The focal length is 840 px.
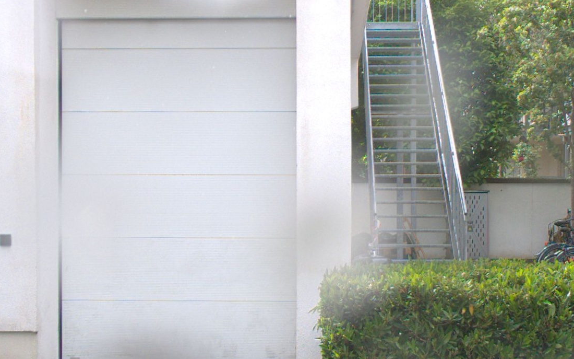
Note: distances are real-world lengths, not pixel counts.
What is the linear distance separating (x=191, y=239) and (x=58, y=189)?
1406mm

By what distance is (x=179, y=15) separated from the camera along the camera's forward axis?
8.52 m

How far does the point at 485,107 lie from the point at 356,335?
45.3 ft

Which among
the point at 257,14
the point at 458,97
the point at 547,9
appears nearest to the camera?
the point at 257,14

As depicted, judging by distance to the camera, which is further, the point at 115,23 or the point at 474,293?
the point at 115,23

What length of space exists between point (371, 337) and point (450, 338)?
1.78 feet

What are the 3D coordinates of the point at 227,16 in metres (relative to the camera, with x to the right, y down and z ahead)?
(-0.59, -1.54, 8.48)

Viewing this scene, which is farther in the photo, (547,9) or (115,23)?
(547,9)

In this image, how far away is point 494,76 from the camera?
65.2ft

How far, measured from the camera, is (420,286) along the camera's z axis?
5684mm

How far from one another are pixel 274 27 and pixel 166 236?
230 cm

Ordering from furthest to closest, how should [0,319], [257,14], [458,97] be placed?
[458,97] → [257,14] → [0,319]

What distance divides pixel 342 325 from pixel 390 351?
0.42m

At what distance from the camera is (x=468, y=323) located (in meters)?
5.77

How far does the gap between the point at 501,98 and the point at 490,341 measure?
1401cm

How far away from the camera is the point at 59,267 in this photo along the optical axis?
850 centimetres

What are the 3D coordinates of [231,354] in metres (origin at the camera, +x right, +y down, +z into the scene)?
(-0.56, 1.68, 8.49)

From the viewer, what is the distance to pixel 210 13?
8.47m

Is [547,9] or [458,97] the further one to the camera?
[458,97]

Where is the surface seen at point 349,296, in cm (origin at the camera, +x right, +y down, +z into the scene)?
(43, 77, 583)

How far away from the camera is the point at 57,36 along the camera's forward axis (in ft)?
28.1

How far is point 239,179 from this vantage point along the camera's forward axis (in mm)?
8546

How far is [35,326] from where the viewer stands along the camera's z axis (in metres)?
7.86
